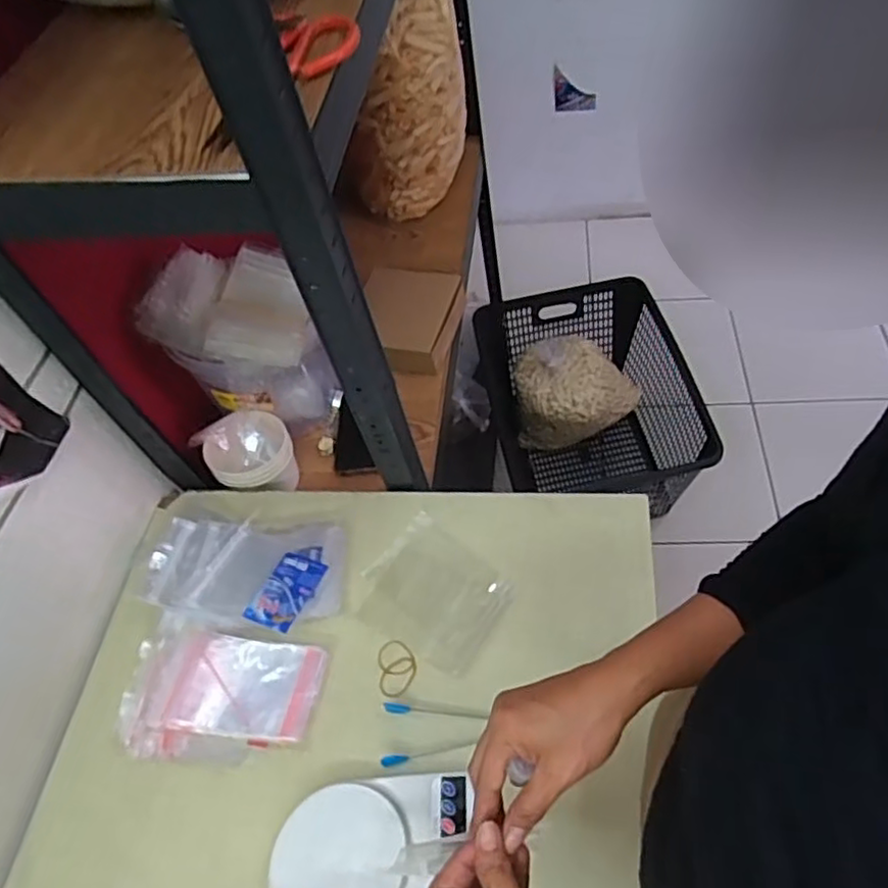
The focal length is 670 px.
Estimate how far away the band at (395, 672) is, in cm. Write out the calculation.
Opposite edges: (397, 640), (397, 698)
Physical span ≈ 6.0 cm
Span in pixels = 698 - 640 = 58 px
Depth = focal length × physical span / span in pixels = 670 × 6.0 / 58 = 69.3 cm
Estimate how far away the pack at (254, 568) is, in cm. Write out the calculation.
Opposite edges: (144, 570), (343, 579)
Physical span ≈ 22.1 cm
Span in pixels = √((343 - 144)² + (579 - 570)²) = 199 px
Depth = focal length × physical span / span in pixels = 670 × 22.1 / 199 = 74.4 cm
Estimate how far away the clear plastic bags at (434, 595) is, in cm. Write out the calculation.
Opposite edges: (379, 557), (487, 641)
Physical span ≈ 14.9 cm
Span in pixels = √((487 - 379)² + (641 - 557)²) = 137 px
Depth = focal length × physical span / span in pixels = 670 × 14.9 / 137 = 72.9 cm
